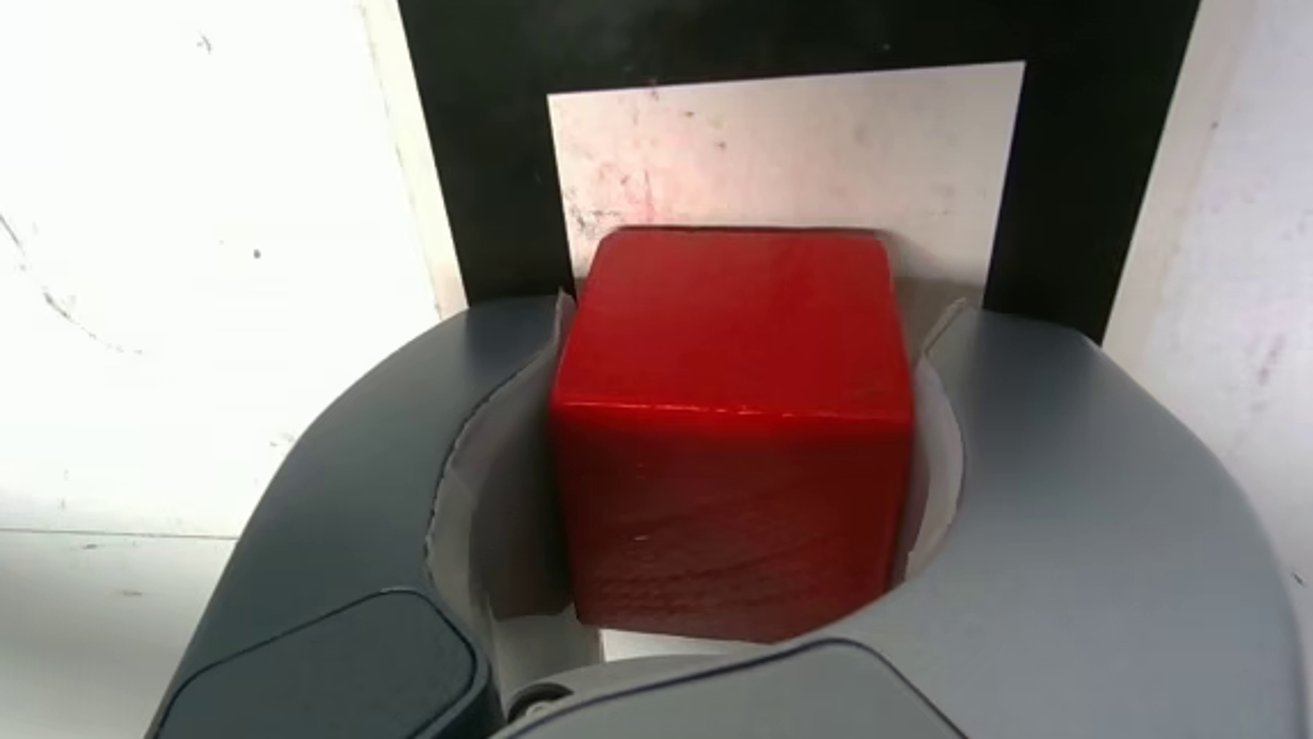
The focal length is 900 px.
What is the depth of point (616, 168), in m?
0.128
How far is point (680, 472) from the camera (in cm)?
10.2
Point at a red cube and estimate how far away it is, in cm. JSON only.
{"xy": [730, 399], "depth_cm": 9.7}
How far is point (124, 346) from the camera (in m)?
0.163
